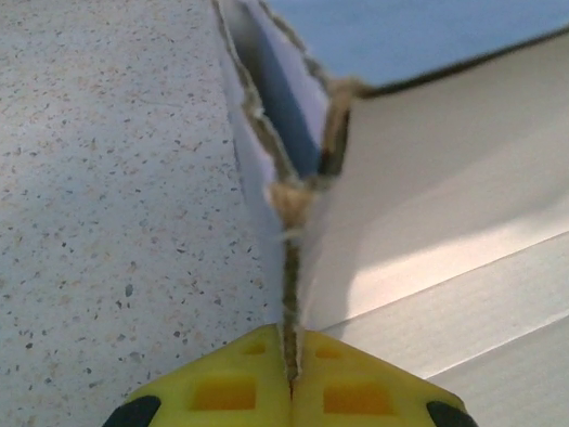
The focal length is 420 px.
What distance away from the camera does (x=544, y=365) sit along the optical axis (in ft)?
0.509

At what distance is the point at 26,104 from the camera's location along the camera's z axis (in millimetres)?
248

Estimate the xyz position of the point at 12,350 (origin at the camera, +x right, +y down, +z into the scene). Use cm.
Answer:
(-10.5, 5.3, 16.4)

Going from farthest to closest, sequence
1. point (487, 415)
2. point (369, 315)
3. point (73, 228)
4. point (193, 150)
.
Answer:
point (193, 150)
point (73, 228)
point (369, 315)
point (487, 415)

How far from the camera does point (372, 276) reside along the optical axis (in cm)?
16.2

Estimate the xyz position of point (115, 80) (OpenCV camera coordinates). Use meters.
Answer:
(-0.105, -0.082, 0.259)

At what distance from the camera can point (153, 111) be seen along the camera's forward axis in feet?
0.792

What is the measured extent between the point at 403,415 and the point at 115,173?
0.192 meters

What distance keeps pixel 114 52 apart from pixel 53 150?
89 mm

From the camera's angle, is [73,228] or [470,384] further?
[73,228]

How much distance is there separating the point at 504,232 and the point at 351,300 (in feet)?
0.247

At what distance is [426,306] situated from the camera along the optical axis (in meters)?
0.170

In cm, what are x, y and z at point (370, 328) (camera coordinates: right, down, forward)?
(3.4, 4.5, 16.6)

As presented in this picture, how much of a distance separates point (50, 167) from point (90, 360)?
10.9cm

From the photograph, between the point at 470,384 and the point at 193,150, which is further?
the point at 193,150

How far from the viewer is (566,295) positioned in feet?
0.560

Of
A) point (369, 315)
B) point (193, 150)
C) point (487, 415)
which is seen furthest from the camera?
point (193, 150)

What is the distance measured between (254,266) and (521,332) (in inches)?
4.30

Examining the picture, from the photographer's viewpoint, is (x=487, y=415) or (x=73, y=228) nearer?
(x=487, y=415)

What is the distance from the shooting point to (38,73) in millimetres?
266

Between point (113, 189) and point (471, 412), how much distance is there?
0.182m

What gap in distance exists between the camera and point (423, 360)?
0.516 ft

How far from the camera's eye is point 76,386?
15.6 centimetres
